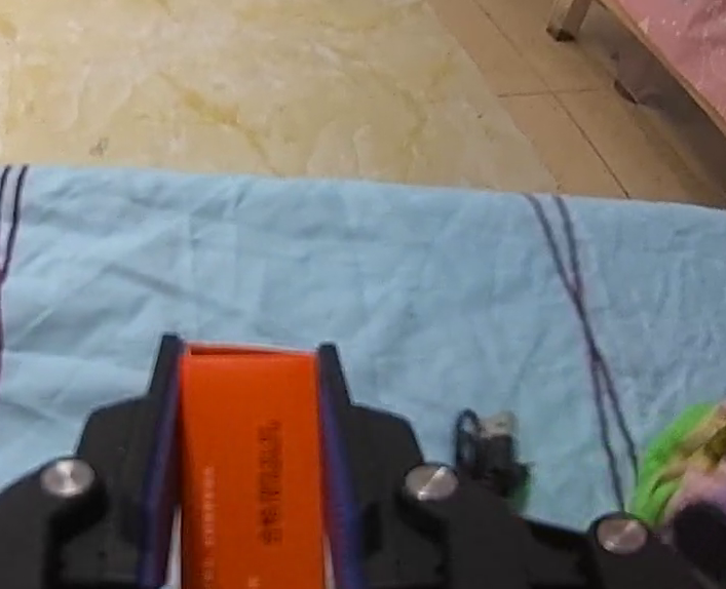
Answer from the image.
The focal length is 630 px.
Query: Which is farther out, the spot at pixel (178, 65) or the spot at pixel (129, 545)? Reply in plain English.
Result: I think the spot at pixel (178, 65).
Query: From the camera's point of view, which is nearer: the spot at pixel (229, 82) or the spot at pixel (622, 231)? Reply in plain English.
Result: The spot at pixel (622, 231) is in front.
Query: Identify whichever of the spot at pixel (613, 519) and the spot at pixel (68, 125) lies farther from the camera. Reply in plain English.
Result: My answer is the spot at pixel (68, 125).
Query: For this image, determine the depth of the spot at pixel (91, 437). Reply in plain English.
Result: The camera is 8.5 centimeters from the spot at pixel (91, 437).
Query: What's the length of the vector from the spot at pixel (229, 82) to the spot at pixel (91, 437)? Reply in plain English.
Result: About 141.3 centimeters.
